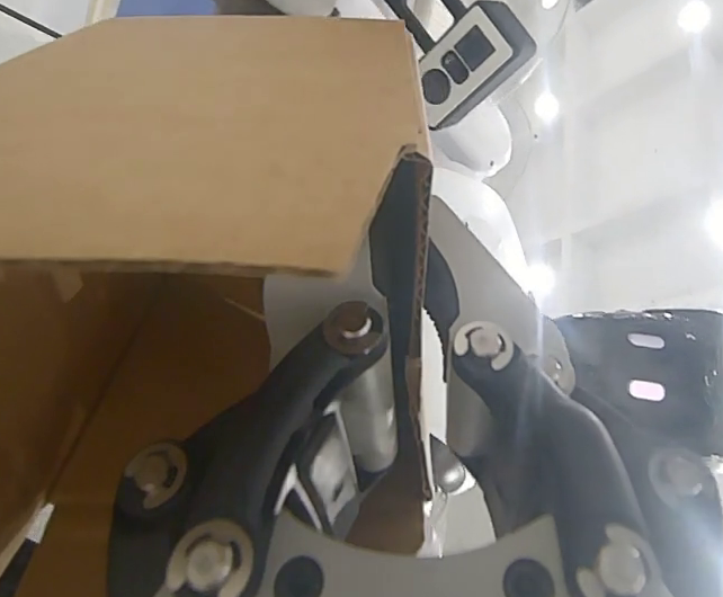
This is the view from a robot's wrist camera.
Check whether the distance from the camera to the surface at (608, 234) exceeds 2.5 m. yes
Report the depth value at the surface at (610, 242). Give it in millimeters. 4766
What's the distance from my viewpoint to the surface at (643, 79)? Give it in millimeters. 4675
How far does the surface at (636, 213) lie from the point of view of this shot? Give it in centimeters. 452.2
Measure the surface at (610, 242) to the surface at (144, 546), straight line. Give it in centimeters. 526.4
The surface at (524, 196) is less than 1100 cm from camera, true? yes
